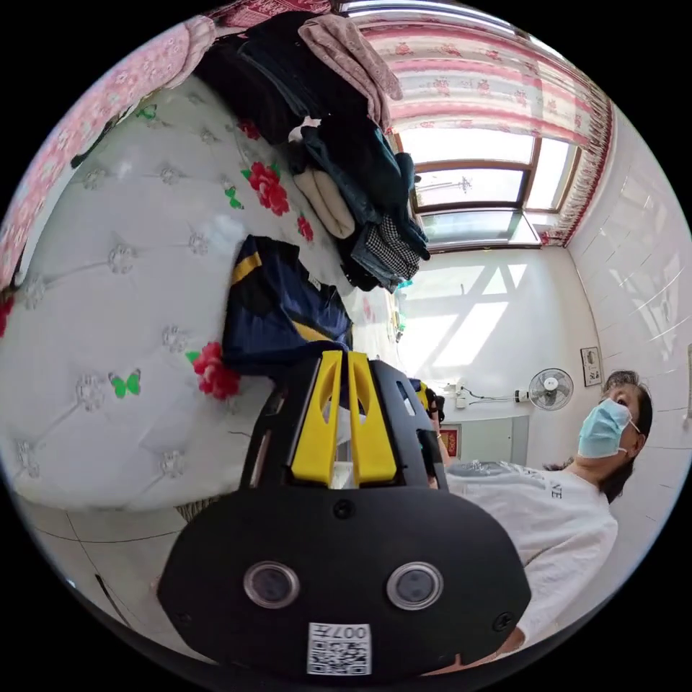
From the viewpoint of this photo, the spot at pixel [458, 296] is 85.2 inches away.
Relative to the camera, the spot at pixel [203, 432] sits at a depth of 8.6 inches.
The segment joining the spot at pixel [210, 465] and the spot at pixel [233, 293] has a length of 10.1 inches.
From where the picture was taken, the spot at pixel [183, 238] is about 7.9 inches away.
